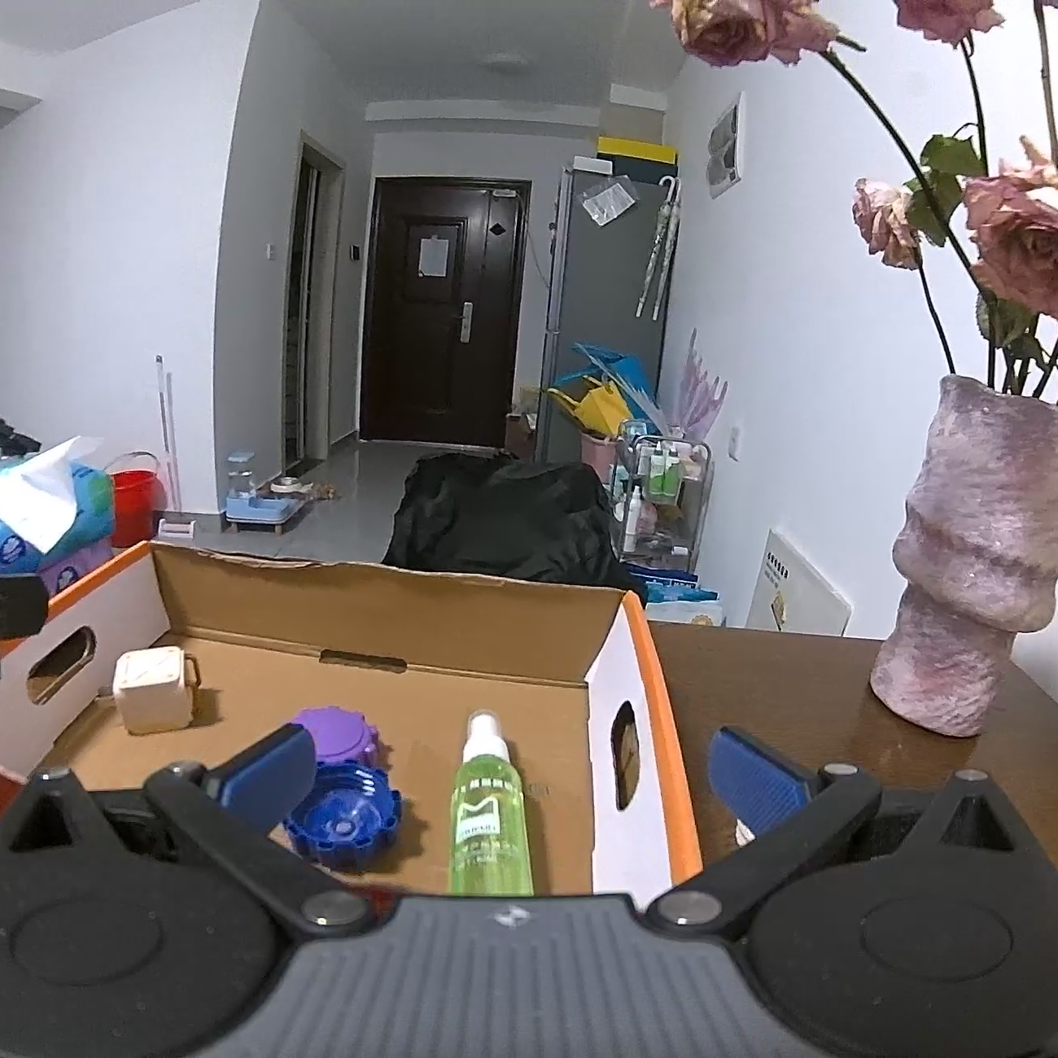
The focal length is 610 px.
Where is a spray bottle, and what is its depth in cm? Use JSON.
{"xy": [491, 815], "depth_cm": 23.3}
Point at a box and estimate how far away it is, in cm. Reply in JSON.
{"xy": [383, 607], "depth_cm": 37.2}
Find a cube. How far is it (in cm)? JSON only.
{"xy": [151, 688], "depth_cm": 28.3}
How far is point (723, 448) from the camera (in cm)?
175.3
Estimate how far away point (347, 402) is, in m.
4.292
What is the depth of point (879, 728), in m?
0.359
